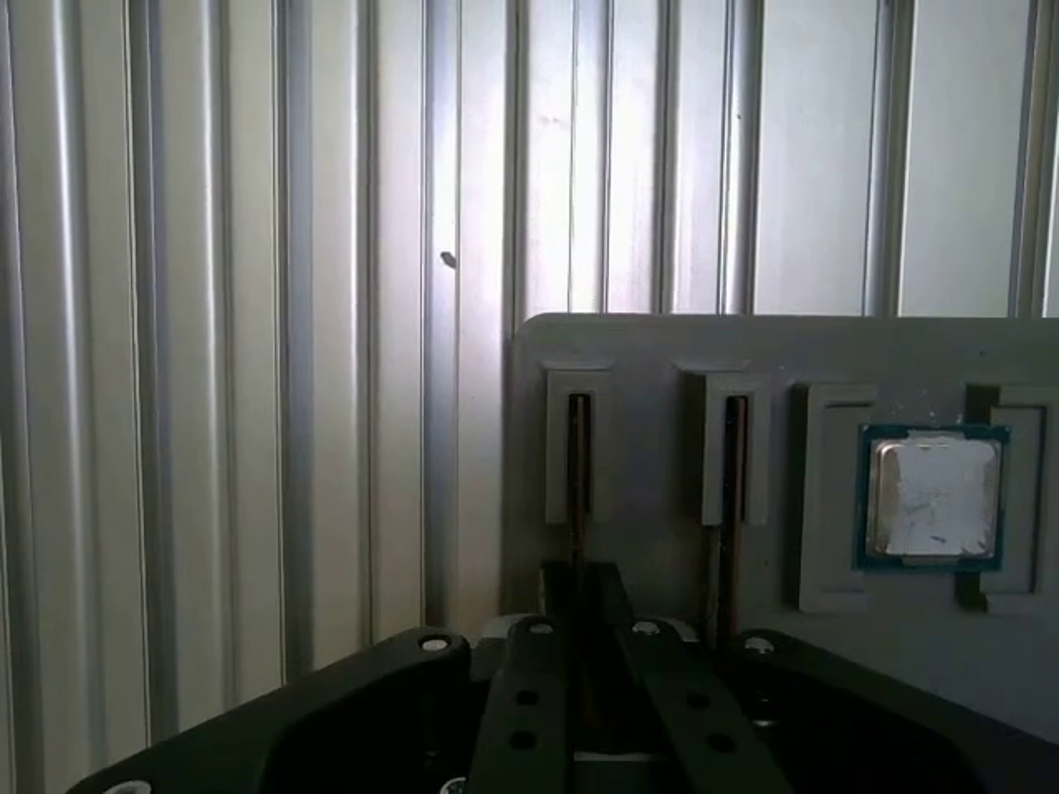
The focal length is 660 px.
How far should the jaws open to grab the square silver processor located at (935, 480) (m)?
0.032 metres

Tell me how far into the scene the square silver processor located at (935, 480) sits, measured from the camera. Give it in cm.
15.9 centimetres

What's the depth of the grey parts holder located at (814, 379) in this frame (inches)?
6.6 inches

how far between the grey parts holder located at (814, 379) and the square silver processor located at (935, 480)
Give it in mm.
37 millimetres

